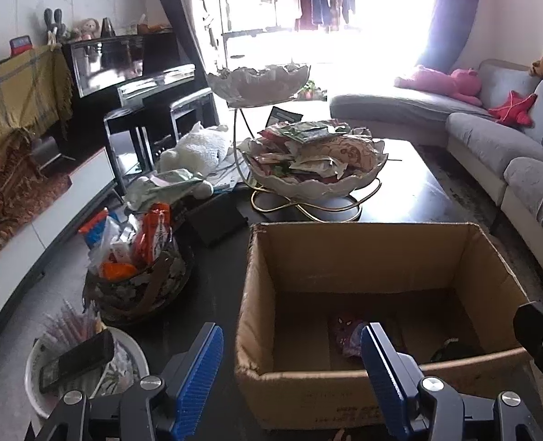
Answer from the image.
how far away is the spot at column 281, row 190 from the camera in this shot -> Its depth is about 47.6 cm.
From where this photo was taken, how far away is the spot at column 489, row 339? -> Around 19.0 cm.
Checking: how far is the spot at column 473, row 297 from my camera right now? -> Depth: 22.6 cm.
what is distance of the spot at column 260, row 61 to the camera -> Maybe 336.4 cm.
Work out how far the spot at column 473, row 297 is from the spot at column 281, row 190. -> Close to 33.7 cm.
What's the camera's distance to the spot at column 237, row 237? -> The spot at column 237, row 237 sits about 50.8 cm away.
